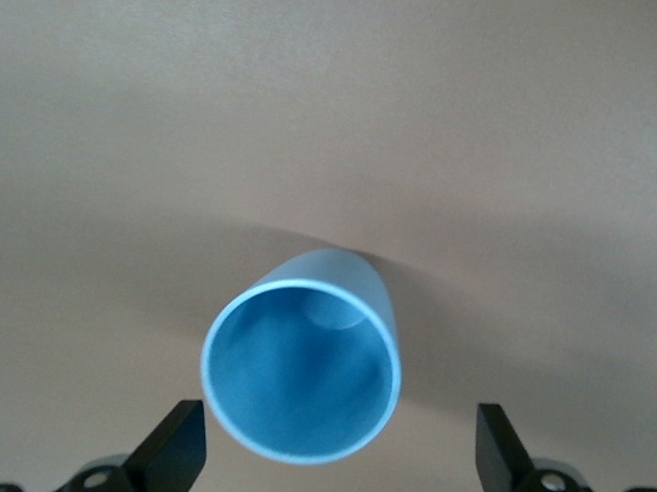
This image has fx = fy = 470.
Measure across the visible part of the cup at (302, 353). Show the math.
Physical span ≈ 8.2 cm
Edges: (255, 283), (363, 445)
Span in pixels = √((363 − 255)² + (445 − 283)²) = 195 px
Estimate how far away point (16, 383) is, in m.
0.311
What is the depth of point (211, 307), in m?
0.292
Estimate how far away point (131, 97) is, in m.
0.266
